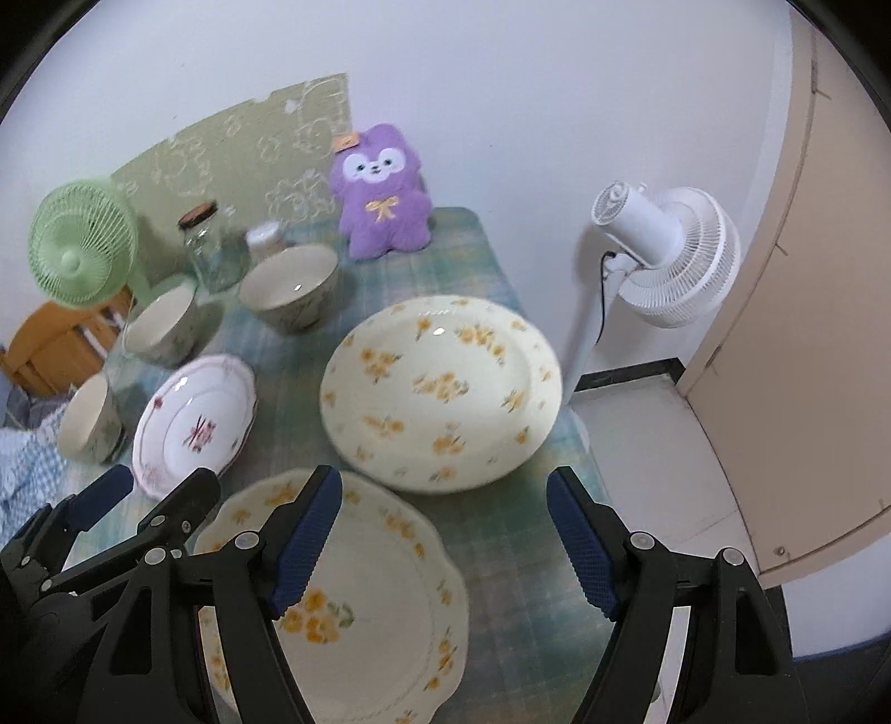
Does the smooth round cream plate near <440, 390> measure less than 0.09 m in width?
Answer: No
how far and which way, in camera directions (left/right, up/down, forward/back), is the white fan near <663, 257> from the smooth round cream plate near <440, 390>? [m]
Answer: right 0.379, up 0.221 and forward 0.161
